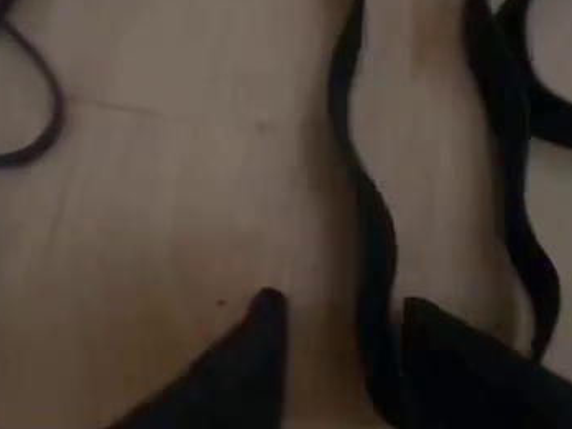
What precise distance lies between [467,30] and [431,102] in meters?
0.020

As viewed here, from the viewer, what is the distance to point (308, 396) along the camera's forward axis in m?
0.104

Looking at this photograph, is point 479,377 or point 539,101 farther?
point 539,101

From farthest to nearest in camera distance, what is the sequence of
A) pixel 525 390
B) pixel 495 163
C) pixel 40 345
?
pixel 495 163 → pixel 40 345 → pixel 525 390

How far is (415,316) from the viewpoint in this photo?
3.82 inches

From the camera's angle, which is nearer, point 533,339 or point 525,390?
point 525,390

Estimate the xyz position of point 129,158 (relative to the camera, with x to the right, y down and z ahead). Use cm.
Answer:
(-3.0, -1.1, 10.3)

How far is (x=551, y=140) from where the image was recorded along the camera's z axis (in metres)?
0.119

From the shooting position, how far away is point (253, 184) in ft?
0.351

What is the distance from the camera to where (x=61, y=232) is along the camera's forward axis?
0.099 m

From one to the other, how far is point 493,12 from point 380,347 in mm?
79

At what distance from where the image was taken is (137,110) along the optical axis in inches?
4.12

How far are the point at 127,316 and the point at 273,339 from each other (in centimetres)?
3.1

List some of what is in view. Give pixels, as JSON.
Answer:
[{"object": "large black band", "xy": [377, 373]}]

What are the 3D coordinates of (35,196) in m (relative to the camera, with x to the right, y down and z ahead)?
(-0.046, -0.003, 0.099)

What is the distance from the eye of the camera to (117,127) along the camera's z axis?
0.104 m

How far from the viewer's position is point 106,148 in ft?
0.337
